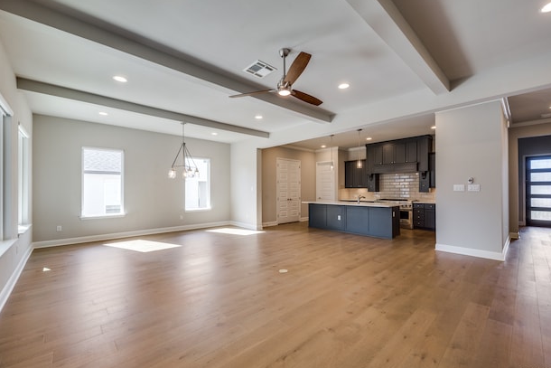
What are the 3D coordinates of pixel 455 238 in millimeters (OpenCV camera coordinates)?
(3387, 1021, 4659)

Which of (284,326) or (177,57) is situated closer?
(284,326)

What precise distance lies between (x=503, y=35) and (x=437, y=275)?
3011 mm

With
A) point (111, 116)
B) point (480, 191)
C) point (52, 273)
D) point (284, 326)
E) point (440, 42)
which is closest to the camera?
point (284, 326)

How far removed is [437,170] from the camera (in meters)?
4.85

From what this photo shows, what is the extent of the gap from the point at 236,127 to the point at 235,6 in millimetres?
4331

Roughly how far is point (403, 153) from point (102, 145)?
8.39 m

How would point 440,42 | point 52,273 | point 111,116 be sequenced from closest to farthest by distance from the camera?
point 440,42
point 52,273
point 111,116

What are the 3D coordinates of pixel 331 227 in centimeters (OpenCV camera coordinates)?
(165, 130, 736)

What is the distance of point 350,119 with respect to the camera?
5121 mm

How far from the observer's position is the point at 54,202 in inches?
213

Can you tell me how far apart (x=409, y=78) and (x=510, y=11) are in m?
1.32

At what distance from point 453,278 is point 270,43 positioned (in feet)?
12.6

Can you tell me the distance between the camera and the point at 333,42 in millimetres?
2756

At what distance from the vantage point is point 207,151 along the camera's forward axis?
8.07 meters

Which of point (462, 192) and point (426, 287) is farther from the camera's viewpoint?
point (462, 192)

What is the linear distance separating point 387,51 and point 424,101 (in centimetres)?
159

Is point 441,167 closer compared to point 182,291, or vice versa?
point 182,291

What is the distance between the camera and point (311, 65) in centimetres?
326

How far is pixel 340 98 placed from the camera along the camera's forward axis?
14.5 feet

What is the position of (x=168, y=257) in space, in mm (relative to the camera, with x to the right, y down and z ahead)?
(-1988, 1357, 4519)

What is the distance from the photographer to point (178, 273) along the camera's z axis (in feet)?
12.0

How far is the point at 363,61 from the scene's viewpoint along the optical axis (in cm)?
318
